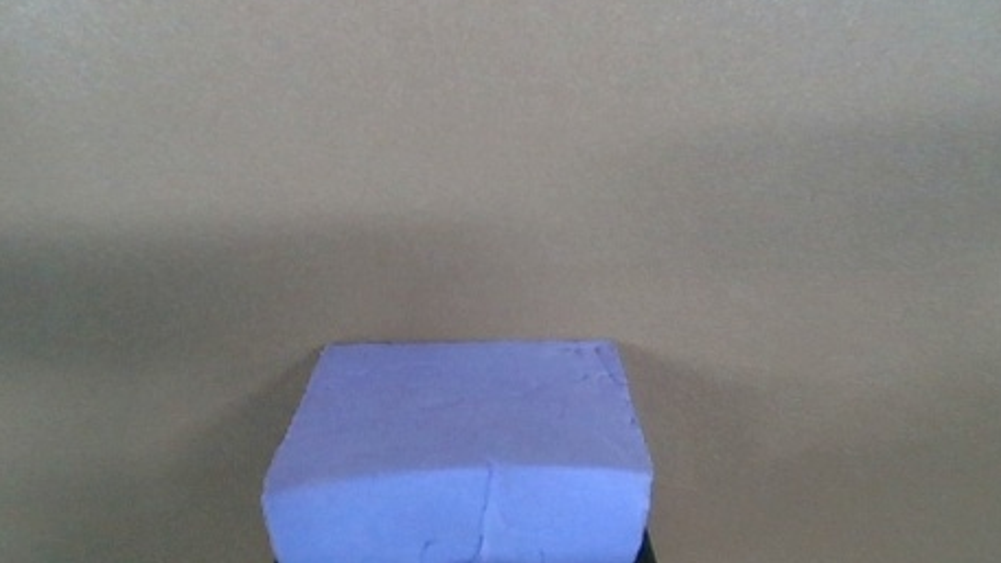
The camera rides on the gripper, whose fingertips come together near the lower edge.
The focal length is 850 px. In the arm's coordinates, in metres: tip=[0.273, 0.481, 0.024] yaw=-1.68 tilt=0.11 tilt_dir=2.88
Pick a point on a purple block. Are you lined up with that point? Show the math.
Purple block: at (463, 480)
Where the gripper would land: (470, 561)
Error right in the image ~ 0.002 m
Error up in the image ~ 0.031 m
Image right, in the arm's axes = (cos(yaw), sin(yaw)) = (cos(-1.68), sin(-1.68)) = (-0.109, -0.994)
Image up, in the arm's axes = (-sin(yaw), cos(yaw)) = (0.994, -0.109)
Move = error right * image right + error up * image up = 0.002 * (-0.109, -0.994) + 0.031 * (0.994, -0.109) = (0.031, -0.005) m
Goal = tip + move = (0.273, 0.481) + (0.031, -0.005) = (0.304, 0.476) m
Length of the move = sqrt(0.031**2 + (-0.005)**2) = 0.031 m
Lined up (within 0.02 m)? 0.031 >= 0.02, so no
